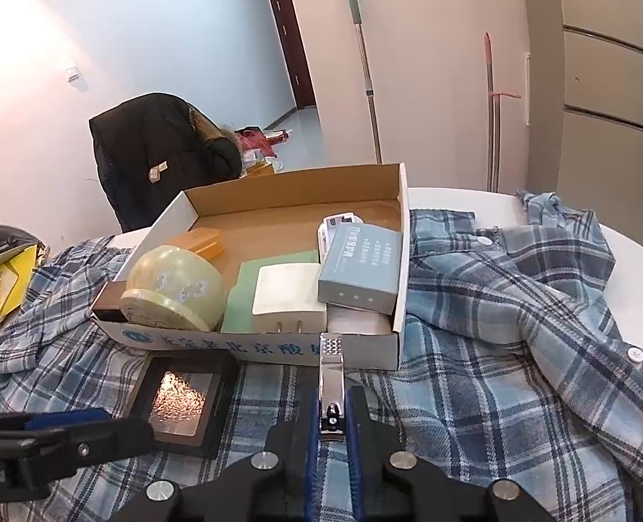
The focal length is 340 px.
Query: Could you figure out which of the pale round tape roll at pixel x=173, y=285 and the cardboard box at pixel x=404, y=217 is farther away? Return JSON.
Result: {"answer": "cardboard box"}
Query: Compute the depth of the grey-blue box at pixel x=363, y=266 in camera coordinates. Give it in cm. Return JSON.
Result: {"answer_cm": 20.5}
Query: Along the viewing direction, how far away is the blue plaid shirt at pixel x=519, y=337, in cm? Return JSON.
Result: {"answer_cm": 17.1}
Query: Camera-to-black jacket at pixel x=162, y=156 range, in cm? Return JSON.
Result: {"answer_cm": 125.7}
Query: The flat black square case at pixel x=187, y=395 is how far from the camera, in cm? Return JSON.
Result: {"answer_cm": 19.9}
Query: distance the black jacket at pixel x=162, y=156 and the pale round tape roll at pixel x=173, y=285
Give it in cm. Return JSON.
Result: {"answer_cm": 129.3}
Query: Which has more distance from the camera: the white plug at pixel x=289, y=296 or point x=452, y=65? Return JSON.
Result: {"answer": "point x=452, y=65"}
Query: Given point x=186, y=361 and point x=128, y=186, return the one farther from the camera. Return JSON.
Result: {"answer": "point x=128, y=186"}
